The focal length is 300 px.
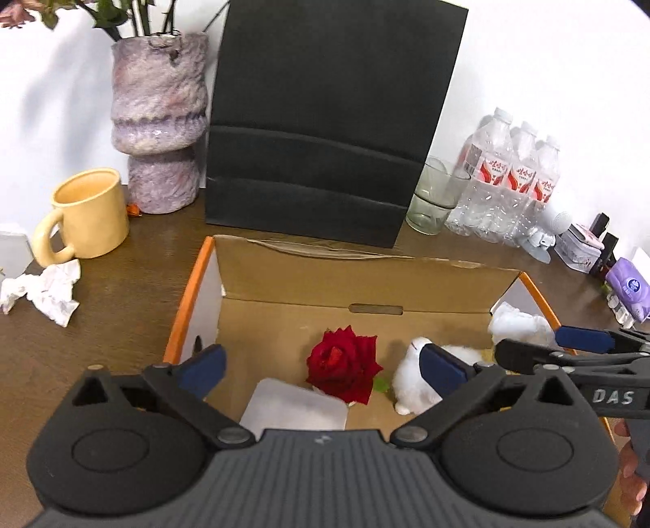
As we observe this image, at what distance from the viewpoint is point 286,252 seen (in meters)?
0.254

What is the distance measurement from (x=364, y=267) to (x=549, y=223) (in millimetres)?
441

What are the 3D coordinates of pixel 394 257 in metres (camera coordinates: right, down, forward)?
(0.063, -0.014, 0.266)

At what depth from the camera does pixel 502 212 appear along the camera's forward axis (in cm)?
45.6

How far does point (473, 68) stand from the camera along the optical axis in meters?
0.340

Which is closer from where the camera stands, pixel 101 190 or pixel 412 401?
pixel 412 401

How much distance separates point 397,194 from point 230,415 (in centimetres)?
30.1

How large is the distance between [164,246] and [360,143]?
25.7 centimetres

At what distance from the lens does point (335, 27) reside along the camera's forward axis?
23.8 cm

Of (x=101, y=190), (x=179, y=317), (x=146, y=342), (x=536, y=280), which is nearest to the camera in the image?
(x=179, y=317)

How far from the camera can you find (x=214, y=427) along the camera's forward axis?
6.2 cm

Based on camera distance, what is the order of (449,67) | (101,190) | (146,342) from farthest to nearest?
(101,190)
(449,67)
(146,342)

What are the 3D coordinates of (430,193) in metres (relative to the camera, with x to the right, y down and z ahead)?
(0.155, -0.117, 0.416)

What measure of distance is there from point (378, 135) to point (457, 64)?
8.19 inches

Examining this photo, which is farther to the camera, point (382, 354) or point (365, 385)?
point (382, 354)

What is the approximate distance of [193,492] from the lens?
3.9 cm

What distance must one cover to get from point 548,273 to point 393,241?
0.338m

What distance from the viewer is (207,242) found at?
0.228m

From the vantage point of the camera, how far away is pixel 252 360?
0.786 ft

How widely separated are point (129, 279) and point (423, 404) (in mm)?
303

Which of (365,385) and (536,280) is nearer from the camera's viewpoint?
(365,385)

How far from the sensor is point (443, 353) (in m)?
0.121

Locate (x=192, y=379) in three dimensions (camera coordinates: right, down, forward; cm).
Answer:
(-5.0, 4.1, 10.3)
